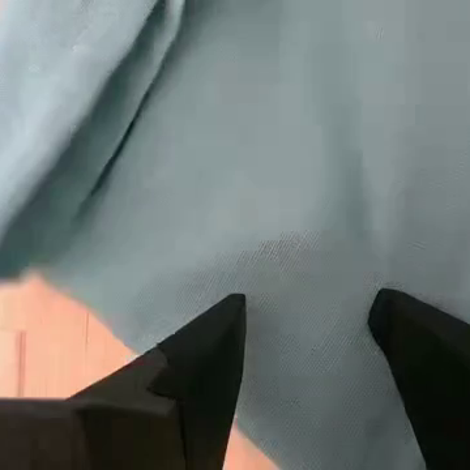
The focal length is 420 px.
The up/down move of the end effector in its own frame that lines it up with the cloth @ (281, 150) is 1.5 inches up.
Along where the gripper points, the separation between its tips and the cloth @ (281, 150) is 0.9 inches.
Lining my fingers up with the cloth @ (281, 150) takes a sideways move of 0.4 inches to the left.
